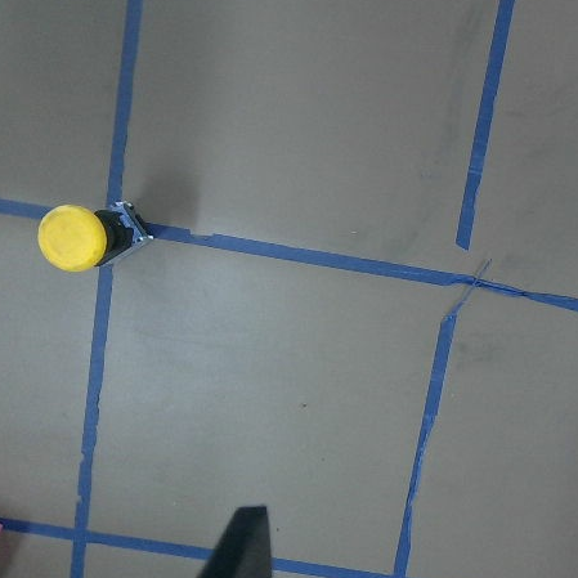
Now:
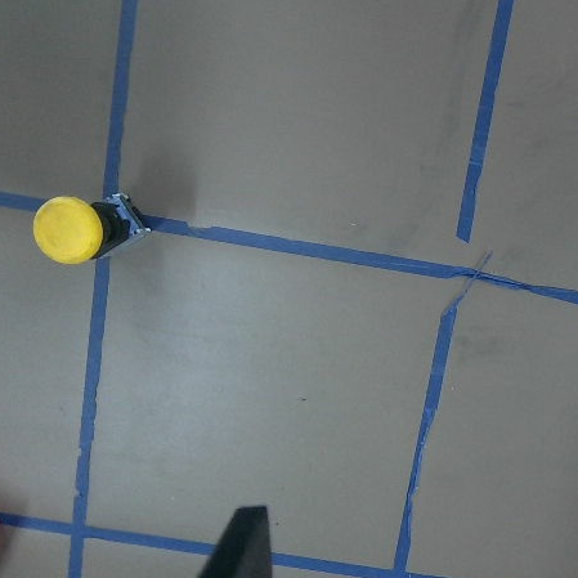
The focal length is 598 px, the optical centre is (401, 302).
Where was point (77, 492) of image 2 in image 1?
[80, 497]
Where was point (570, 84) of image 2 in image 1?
[568, 94]
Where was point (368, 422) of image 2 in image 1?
[369, 428]
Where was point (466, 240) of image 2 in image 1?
[465, 247]
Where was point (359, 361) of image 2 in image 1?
[360, 367]
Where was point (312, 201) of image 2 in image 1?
[313, 209]
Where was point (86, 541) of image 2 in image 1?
[88, 546]
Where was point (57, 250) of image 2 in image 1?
[61, 257]
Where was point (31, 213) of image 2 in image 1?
[36, 221]
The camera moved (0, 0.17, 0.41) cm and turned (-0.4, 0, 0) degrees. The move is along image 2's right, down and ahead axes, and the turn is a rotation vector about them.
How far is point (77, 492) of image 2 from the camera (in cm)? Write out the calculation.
Same point in image 1: (80, 497)
Lens distortion: small
With the camera's turn undone = (80, 497) rotated by (0.4, 0, 0) degrees = (81, 492)
Parallax in x = 81 - 77 = 4 px, too small to triangulate
Estimated depth: about 44.1 cm
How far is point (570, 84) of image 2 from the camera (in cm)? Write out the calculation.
Same point in image 1: (568, 94)
Lens distortion: small
With the camera's turn undone = (568, 94) rotated by (0.4, 0, 0) degrees = (568, 89)
Parallax in y = 89 - 84 = 5 px, too small to triangulate
Estimated depth: about 40.1 cm
